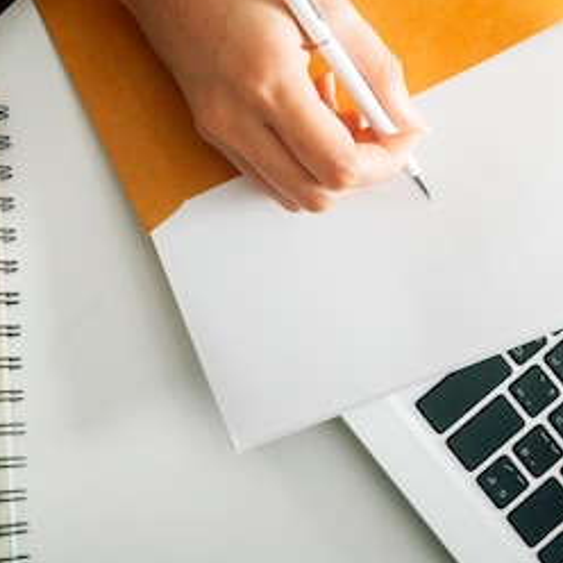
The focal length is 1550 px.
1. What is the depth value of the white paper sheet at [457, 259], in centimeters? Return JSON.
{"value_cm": 49.7}
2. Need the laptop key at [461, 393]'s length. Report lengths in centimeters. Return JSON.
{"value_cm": 3.2}
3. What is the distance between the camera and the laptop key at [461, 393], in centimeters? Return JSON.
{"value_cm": 50.8}
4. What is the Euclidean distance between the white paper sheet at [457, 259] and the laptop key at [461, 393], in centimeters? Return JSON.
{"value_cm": 4.6}
